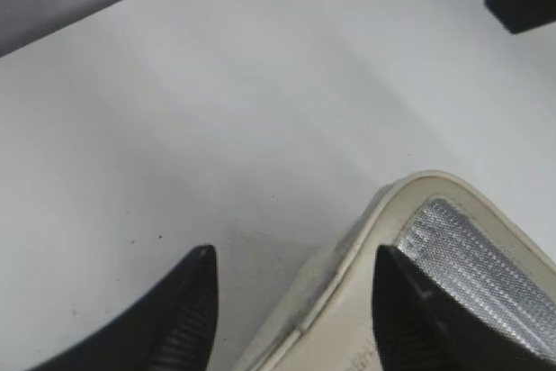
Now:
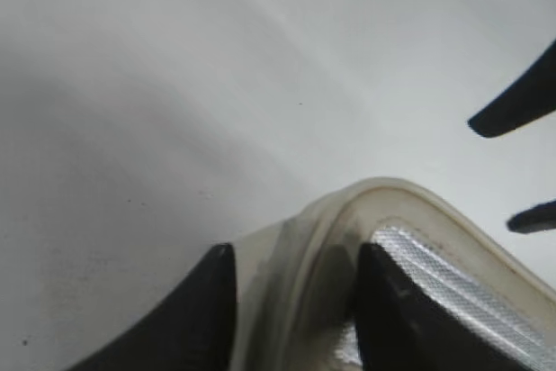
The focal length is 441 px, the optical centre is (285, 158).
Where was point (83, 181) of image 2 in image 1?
[255, 177]
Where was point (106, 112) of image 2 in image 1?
[277, 138]
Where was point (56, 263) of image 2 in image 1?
[231, 223]
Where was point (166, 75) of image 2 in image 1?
[319, 121]
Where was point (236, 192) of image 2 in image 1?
[353, 208]
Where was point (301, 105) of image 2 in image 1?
[415, 158]
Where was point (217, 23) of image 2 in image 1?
[360, 93]
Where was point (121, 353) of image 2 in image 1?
on the gripper
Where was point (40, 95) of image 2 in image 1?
[242, 122]
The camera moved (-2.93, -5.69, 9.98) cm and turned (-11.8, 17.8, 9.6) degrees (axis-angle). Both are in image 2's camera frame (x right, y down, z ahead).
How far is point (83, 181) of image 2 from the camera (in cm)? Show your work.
In image 1: (255, 177)
Lens distortion: small
With the camera's turn undone = (255, 177) rotated by (11.8, -17.8, -9.6) degrees = (105, 101)
Parallax in y = 101 - 181 = -80 px
Pixels from centre = 101 - 158 = -57 px
Depth = (focal length × move down - pixels from centre × move ahead) / parallax = (441 × (-5.69) - (-57) × 9.98) / (-80) = (-2509.29 - (-568.86)) / (-80) = -1940.43 / (-80) = 24.3 cm
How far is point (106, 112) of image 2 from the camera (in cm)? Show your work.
In image 1: (277, 138)
Lens distortion: small
With the camera's turn undone = (277, 138) rotated by (11.8, -17.8, -9.6) degrees = (120, 55)
Parallax in y = 55 - 112 = -57 px
Pixels from centre = 55 - 158 = -103 px
Depth = (focal length × move down - pixels from centre × move ahead) / parallax = (441 × (-5.69) - (-103) × 9.98) / (-57) = (-2509.29 - (-1027.94)) / (-57) = -1481.35 / (-57) = 26.0 cm
